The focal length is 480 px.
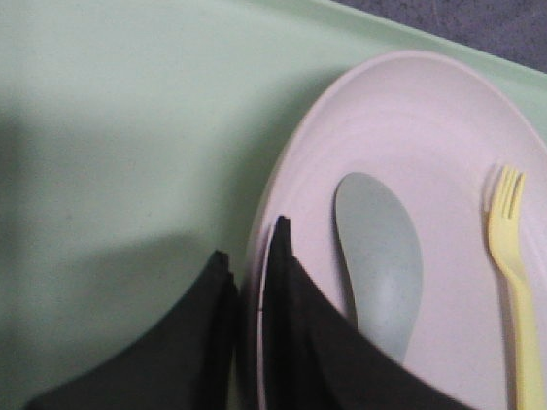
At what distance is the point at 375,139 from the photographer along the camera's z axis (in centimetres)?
20.4

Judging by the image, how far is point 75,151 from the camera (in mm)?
138

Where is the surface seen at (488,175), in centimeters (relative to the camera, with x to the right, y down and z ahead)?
(10.8, -1.5, 24.5)

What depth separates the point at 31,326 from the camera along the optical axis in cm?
12.2

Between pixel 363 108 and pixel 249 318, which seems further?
pixel 363 108

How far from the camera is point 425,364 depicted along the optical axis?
0.20 meters

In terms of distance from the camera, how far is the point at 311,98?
0.20 m

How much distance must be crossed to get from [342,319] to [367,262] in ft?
0.28

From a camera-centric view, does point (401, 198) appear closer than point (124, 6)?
No

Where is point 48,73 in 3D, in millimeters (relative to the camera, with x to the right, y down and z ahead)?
(-66, -39, 138)

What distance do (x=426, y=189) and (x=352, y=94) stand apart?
6.4 centimetres

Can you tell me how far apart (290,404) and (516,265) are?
18.0 cm

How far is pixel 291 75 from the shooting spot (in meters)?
0.19

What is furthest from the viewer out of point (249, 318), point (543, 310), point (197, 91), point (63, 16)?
point (543, 310)

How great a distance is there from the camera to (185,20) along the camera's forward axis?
0.554 ft

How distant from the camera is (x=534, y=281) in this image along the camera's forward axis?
0.24 meters

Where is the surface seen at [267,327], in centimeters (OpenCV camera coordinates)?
(-0.1, 2.9, 11.4)

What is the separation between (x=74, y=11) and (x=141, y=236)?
2.90 inches

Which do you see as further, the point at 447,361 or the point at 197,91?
the point at 447,361

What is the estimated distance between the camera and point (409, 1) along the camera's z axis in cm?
25.9

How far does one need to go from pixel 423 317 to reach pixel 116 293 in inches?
5.06

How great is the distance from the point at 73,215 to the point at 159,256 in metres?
0.03

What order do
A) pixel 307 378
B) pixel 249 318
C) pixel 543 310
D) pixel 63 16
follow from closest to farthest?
pixel 307 378 < pixel 249 318 < pixel 63 16 < pixel 543 310
